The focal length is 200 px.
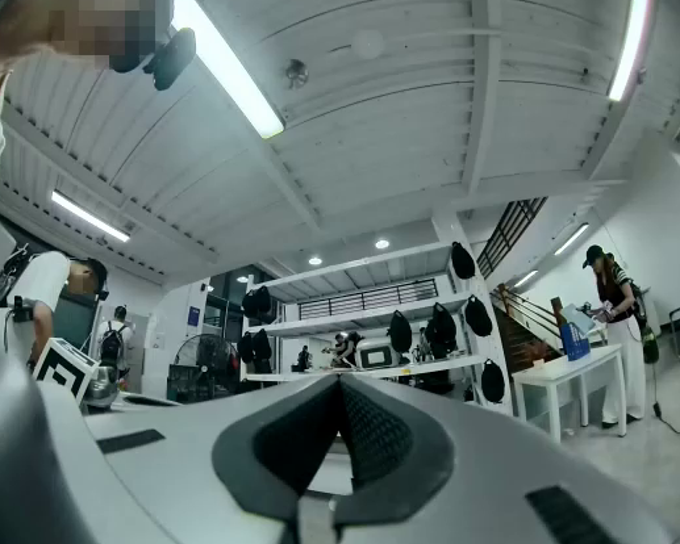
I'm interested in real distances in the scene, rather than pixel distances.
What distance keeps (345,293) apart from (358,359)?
2.895 ft

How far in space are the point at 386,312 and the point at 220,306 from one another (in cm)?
541.5

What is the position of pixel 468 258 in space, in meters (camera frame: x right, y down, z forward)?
(0.894, -0.102, 1.239)

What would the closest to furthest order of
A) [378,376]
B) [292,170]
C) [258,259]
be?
[378,376] → [292,170] → [258,259]

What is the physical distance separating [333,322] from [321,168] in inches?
60.39

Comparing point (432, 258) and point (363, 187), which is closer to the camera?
point (432, 258)

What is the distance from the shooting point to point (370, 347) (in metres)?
1.471

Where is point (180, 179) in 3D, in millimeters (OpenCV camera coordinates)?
(-1745, -1033, 1744)

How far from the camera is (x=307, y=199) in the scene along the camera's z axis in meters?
2.302

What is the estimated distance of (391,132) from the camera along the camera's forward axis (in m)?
1.601

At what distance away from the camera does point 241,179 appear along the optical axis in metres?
1.920

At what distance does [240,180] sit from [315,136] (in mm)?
946

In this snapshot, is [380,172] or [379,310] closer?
[379,310]

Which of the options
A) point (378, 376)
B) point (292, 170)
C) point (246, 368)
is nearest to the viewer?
point (378, 376)

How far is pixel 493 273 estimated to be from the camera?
4973mm

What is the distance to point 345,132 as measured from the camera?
1.591 metres

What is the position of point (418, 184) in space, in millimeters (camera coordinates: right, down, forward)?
(941, -1056, 2195)

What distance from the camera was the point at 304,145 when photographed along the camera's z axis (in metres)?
1.675

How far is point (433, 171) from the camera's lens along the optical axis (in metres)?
2.019

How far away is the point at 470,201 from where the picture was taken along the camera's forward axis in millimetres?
2073

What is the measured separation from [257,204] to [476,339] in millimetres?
2717

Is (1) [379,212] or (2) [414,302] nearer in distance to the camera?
(2) [414,302]

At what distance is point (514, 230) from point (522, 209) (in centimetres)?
58.4
